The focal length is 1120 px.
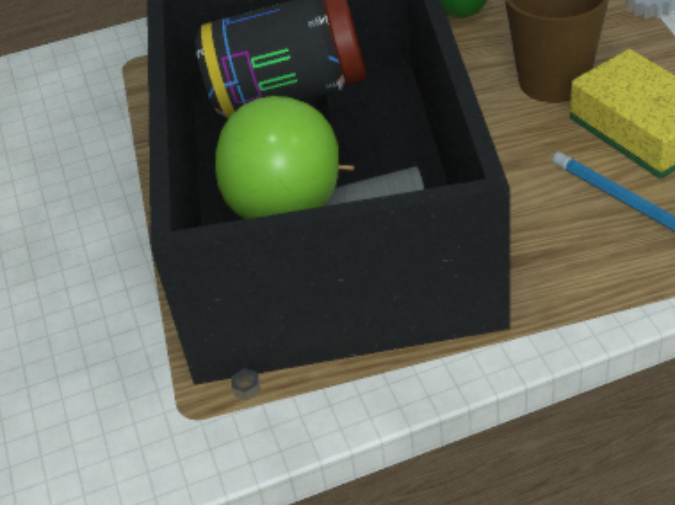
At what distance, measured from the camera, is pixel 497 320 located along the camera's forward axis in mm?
693

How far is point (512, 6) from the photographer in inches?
31.70

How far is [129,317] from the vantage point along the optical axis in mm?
744

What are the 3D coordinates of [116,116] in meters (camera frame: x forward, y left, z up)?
(0.900, 0.176, 0.109)

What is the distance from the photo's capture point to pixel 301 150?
2.118 feet

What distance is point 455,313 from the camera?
68.3cm

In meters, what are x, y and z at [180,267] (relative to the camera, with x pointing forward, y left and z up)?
(0.625, 0.087, -0.008)

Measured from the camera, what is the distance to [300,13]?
0.731 m

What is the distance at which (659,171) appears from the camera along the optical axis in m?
0.779

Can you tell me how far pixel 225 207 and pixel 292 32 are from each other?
0.476 ft

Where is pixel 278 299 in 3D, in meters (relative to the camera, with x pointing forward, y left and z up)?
(0.654, 0.034, -0.027)

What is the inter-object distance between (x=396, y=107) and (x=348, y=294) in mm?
252

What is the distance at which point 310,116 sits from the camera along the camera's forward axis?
2.161 feet

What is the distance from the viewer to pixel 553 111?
2.781 ft

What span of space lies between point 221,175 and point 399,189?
11.5 cm
